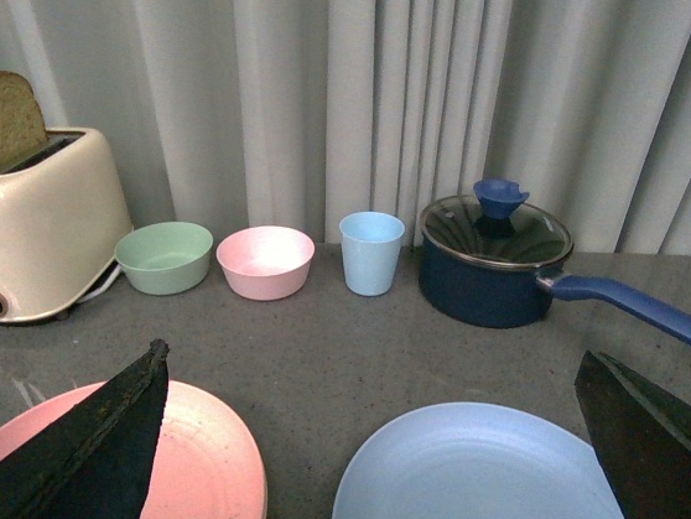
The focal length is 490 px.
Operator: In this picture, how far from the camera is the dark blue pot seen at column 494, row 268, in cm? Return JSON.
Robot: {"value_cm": 49.7}
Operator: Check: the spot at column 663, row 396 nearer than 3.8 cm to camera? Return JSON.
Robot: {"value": false}
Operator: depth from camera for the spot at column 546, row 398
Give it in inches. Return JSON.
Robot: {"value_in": 18.1}
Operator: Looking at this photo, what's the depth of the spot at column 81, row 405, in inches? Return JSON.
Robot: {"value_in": 3.1}
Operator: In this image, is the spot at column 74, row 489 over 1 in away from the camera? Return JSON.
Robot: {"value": true}
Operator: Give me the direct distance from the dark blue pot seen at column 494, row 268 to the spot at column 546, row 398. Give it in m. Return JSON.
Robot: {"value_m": 0.130}
